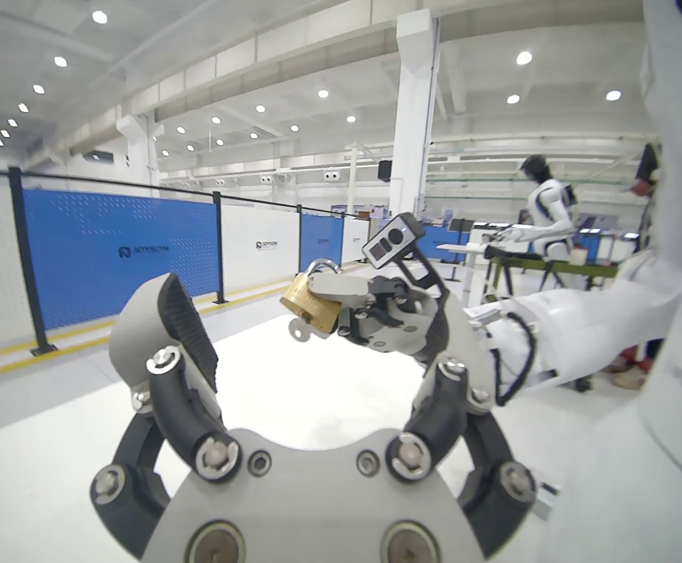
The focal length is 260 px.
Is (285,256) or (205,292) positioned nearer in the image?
(205,292)

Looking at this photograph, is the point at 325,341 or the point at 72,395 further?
the point at 72,395

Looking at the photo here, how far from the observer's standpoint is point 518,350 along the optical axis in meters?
0.247

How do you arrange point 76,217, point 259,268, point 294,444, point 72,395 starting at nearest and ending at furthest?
point 294,444 → point 72,395 → point 76,217 → point 259,268

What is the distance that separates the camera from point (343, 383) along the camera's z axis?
1.720 feet

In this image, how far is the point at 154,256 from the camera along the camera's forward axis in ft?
6.914

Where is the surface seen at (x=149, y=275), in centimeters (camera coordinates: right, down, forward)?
(-145.6, -7.7, 210.4)

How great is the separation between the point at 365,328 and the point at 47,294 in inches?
88.69

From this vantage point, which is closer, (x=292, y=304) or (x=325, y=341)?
(x=292, y=304)

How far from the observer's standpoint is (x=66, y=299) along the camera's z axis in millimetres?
1635

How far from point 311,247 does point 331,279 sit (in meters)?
4.005

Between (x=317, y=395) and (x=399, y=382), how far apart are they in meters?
0.178

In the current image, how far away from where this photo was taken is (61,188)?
1.554m

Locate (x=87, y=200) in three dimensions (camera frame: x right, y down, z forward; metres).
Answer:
(-1.613, -0.573, 1.646)

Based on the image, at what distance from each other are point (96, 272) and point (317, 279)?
225.9 cm

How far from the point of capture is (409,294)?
21.3 centimetres

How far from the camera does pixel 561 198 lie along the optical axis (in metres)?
1.958

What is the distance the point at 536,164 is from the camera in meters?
2.061

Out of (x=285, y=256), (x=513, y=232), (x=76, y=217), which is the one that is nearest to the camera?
(x=76, y=217)

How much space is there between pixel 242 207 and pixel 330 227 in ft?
6.447

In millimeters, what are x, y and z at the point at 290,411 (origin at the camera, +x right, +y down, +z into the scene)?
(-57, 221, 439)

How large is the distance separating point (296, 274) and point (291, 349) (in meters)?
3.352

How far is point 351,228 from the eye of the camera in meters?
5.087
